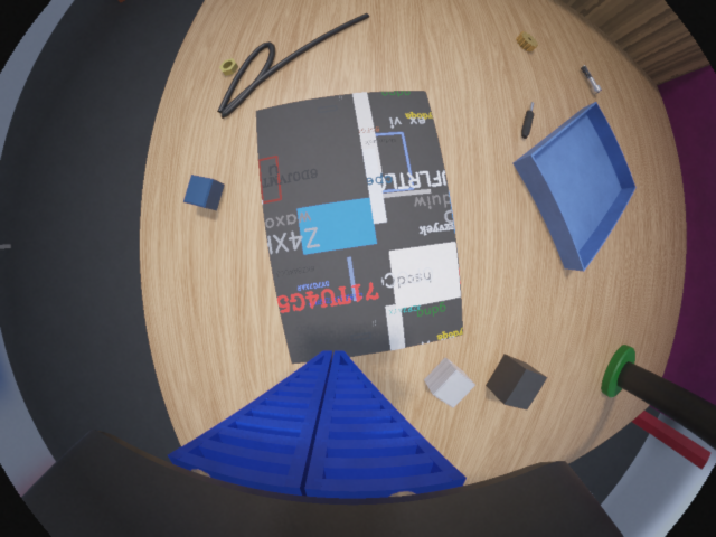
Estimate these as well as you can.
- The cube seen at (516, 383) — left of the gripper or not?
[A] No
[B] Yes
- [A] No
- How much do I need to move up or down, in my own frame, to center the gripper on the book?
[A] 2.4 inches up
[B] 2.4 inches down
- [A] 2.4 inches up
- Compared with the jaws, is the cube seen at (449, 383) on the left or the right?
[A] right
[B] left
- [A] right
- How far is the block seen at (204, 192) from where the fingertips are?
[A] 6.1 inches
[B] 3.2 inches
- [A] 6.1 inches
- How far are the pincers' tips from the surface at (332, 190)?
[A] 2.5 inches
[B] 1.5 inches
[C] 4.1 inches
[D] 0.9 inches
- [C] 4.1 inches
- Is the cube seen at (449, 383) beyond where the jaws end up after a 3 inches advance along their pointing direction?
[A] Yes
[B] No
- [B] No
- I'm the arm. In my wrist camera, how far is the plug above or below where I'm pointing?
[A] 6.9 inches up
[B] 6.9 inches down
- [A] 6.9 inches up
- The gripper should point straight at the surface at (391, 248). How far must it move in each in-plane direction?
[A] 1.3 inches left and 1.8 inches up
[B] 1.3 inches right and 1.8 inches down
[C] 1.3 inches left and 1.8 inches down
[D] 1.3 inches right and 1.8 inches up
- [D] 1.3 inches right and 1.8 inches up
